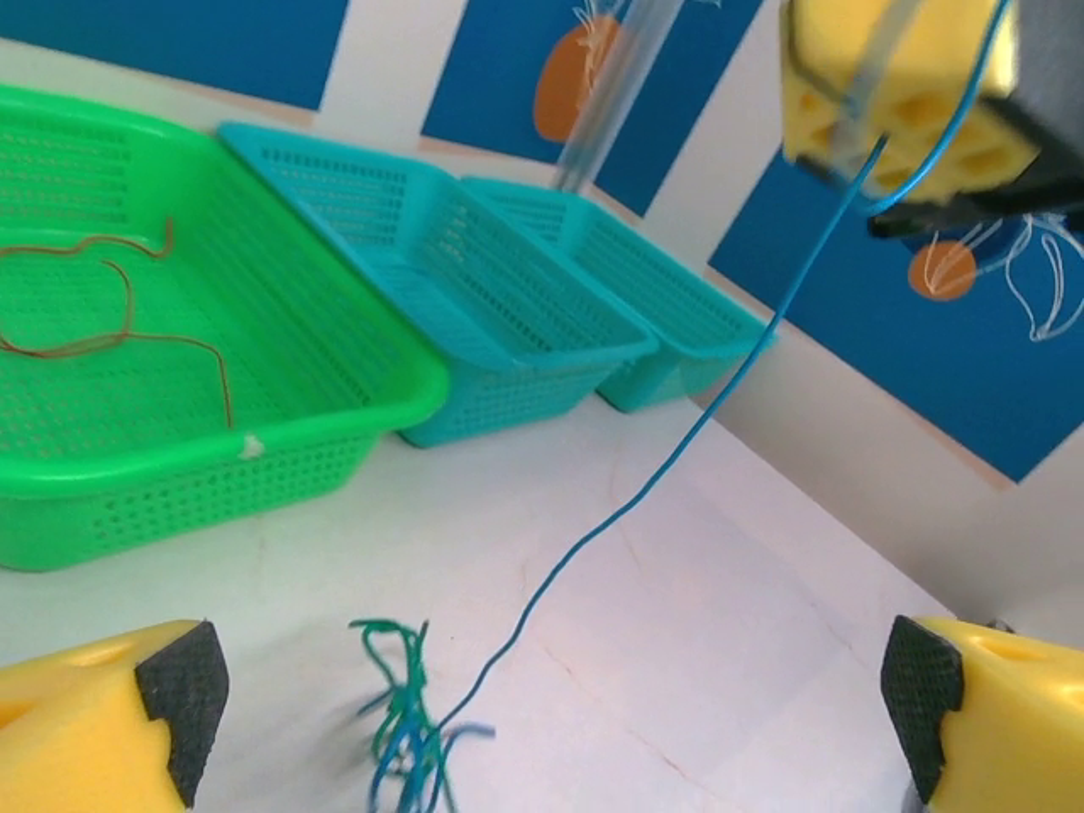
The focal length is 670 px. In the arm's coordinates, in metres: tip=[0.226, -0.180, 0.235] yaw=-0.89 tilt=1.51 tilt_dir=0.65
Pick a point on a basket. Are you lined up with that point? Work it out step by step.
Basket: pixel (122, 456)
Spot straight below the gripper: below the picture
Error right in the picture ≈ -0.122 m
Error up in the picture ≈ 0.144 m
Picture right, in the arm's axes = (cos(yaw), sin(yaw)) = (cos(-0.89), sin(-0.89)) = (0.629, -0.777)
Picture up, in the arm's axes = (-sin(yaw), cos(yaw)) = (0.777, 0.629)
Move = error right × picture right + error up × picture up = -0.122 × (0.629, -0.777) + 0.144 × (0.777, 0.629) = (0.035, 0.185) m
Target = tip + move = (0.226, -0.180) + (0.035, 0.185) = (0.261, 0.005) m
Length of the move = √(0.035² + 0.185²) = 0.188 m
Lined up (within 0.02 m)? 0.188 ≥ 0.02, so no
